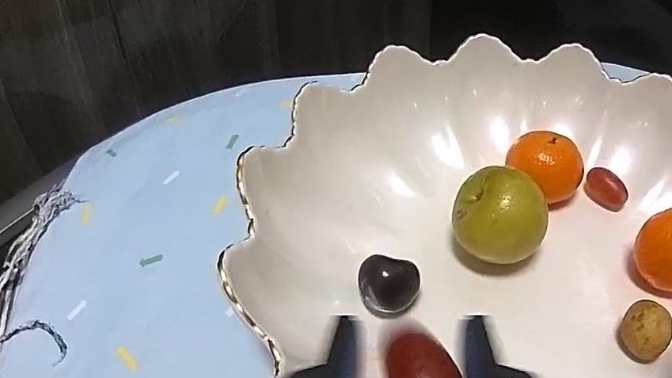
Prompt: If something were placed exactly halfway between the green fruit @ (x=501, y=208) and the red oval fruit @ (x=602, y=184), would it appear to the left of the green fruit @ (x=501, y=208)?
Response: No

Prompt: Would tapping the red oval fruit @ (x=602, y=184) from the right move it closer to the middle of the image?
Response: Yes

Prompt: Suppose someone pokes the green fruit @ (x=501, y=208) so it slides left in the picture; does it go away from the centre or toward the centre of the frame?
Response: Toward the centre

